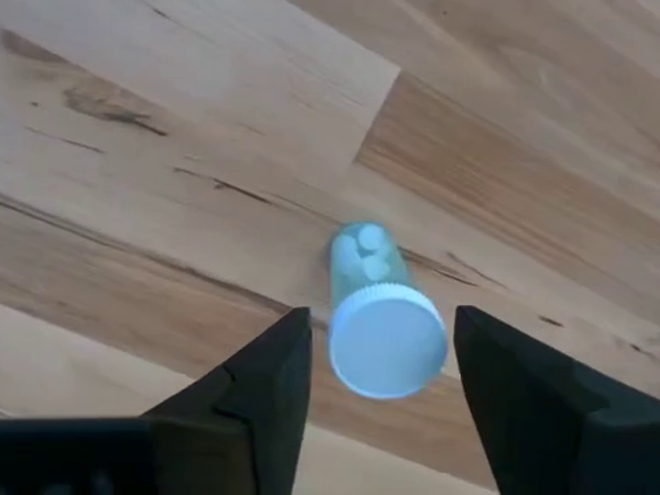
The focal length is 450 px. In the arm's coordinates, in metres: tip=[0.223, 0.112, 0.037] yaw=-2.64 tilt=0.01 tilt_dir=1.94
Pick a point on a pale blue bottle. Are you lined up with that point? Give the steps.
Pale blue bottle: pixel (378, 319)
Where the gripper would land: (390, 324)
Gap right in the image ~ -0.004 m
Gap up in the image ~ 0.009 m
Image right, in the arm's axes = (cos(yaw), sin(yaw)) = (cos(-2.64), sin(-2.64)) = (-0.877, -0.481)
Image up, in the arm's axes = (-sin(yaw), cos(yaw)) = (0.481, -0.877)
Move = gap right * image right + gap up * image up = -0.004 * (-0.877, -0.481) + 0.009 * (0.481, -0.877) = (0.008, -0.006) m
New position = tip + move = (0.223, 0.112) + (0.008, -0.006) = (0.231, 0.106) m
Length of the move = sqrt(0.008**2 + (-0.006)**2) = 0.010 m
Lined up (within 0.02 m)? 0.010 < 0.02, so yes
